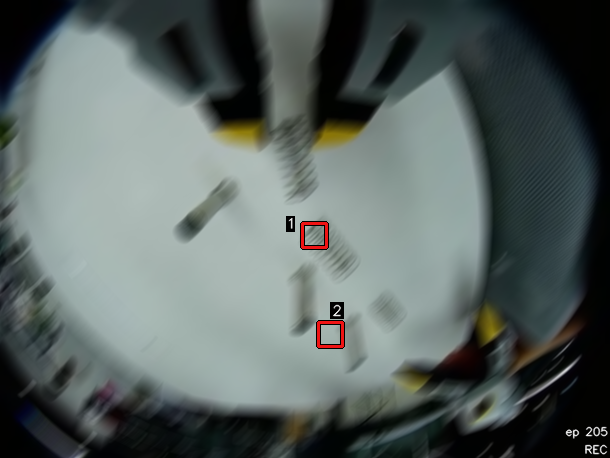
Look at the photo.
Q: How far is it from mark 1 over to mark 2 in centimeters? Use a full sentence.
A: Between mark 1 and mark 2, the distance is 14.9 centimeters.
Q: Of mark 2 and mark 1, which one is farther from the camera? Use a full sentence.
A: Between mark 1 and mark 2, the more distant from the lens is mark 2.
